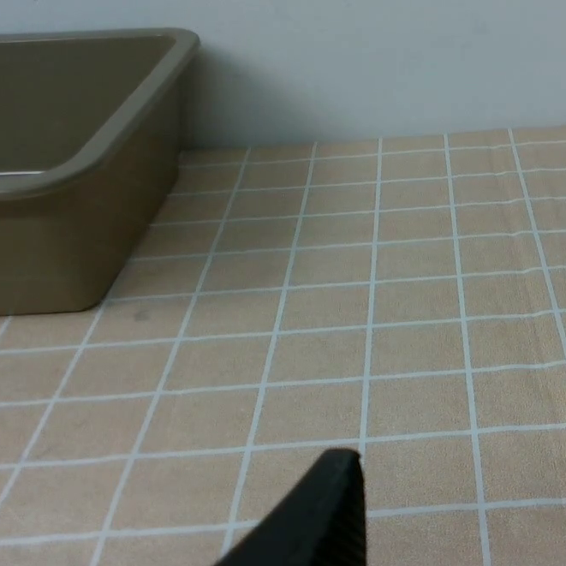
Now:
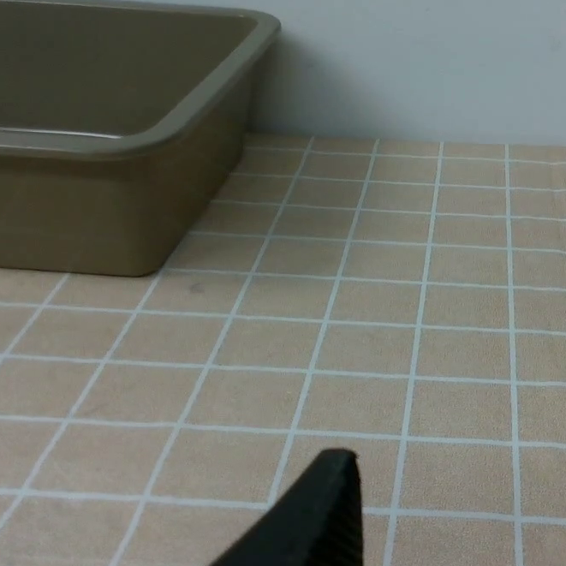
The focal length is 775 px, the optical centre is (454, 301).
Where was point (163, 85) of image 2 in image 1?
[89, 113]
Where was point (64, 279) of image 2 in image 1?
[6, 323]
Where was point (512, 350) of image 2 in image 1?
[465, 338]
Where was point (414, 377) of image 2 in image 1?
[368, 377]
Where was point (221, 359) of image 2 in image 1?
[171, 384]
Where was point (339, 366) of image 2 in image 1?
[292, 376]
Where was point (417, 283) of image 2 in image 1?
[365, 282]
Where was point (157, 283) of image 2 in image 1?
[100, 315]
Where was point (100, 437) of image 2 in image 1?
[54, 478]
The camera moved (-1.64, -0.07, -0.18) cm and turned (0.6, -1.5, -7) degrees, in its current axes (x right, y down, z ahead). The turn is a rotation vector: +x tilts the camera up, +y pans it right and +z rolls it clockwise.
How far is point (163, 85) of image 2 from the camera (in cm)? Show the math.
In image 1: (89, 113)
Lens distortion: small
Corrected for the turn = (89, 113) rotated by (-0.6, 1.5, 7) degrees = (139, 82)
Disparity in x = 139 − 163 = -24 px
Pixels from centre = 139 − 454 = -315 px
Depth = (focal length × move right − pixels from centre × move ahead) / disparity = (775 × (-1.64) − (-315) × (-0.18)) / (-24) = (-1271 − 56.7) / (-24) = -1327.7 / (-24) = 55.3 cm
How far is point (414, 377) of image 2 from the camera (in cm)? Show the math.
In image 1: (368, 377)
Lens distortion: small
Corrected for the turn = (368, 377) rotated by (-0.6, 1.5, 7) degrees = (379, 375)
Disparity in x = 379 − 414 = -35 px
Pixels from centre = 379 − 454 = -75 px
Depth = (focal length × move right − pixels from centre × move ahead) / disparity = (775 × (-1.64) − (-75) × (-0.18)) / (-35) = (-1271 − 13.5) / (-35) = -1284.5 / (-35) = 36.7 cm
